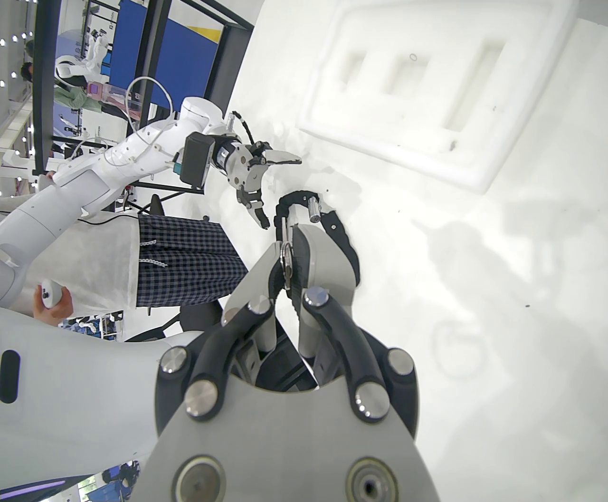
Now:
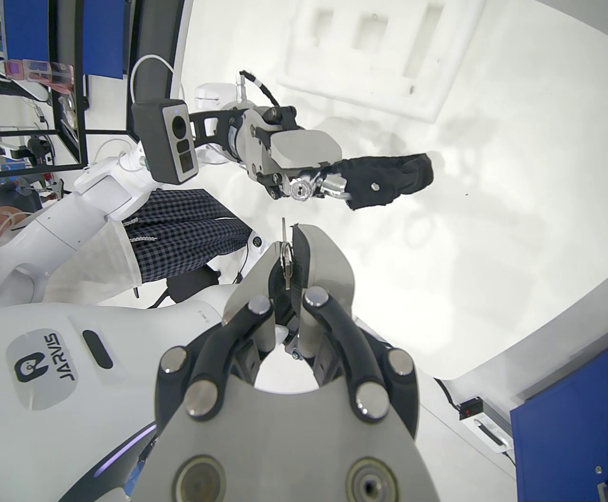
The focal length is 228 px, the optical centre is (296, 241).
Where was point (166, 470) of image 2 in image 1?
on the gripper
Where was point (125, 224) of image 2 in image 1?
[142, 244]
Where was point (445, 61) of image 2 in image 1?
[505, 110]
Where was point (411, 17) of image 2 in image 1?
[460, 57]
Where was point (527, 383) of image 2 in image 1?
out of view
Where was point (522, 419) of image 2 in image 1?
out of view
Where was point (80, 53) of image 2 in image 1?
[151, 87]
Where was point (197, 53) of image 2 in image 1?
[240, 97]
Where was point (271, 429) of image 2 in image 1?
on the gripper
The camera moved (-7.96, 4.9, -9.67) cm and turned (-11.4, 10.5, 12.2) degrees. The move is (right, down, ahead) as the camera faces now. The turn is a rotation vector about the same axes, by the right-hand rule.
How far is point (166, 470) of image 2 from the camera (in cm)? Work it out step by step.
Same point in image 1: it moves with the camera, so can't triangulate
Depth by eye ≈ 4.5 cm
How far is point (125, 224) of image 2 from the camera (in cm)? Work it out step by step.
Same point in image 1: (142, 244)
Lens distortion: small
With the camera's turn undone = (142, 244) rotated by (11.4, -10.5, -12.2) degrees = (71, 238)
Disparity in x = 71 - 125 = -54 px
Pixels from centre = 71 - 296 = -225 px
Depth = (focal length * move right - pixels from centre * move ahead) / disparity = (228 * (-7.96) - (-225) * (-9.67)) / (-54) = (-1814.88 - 2175.75) / (-54) = -3990.63 / (-54) = 73.9 cm
